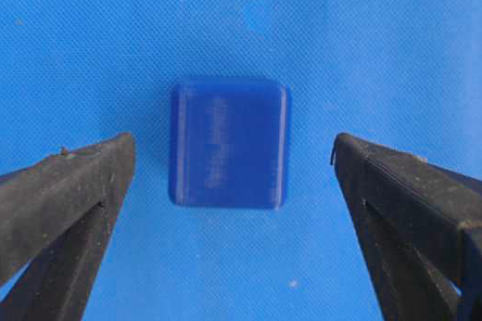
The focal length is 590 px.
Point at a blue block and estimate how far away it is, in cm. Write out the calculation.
Location: (230, 144)
Endpoints: (226, 208), (230, 78)
Span in pixels = sqrt((230 - 226)^2 + (208 - 78)^2) = 130 px
Real span ≈ 3.9 cm
Distance from the camera = focal length * real span / span in pixels = 590 * 3.9 / 130 = 17.7 cm
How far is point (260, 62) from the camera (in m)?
0.215
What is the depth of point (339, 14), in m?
0.214
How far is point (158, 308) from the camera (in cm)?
22.6
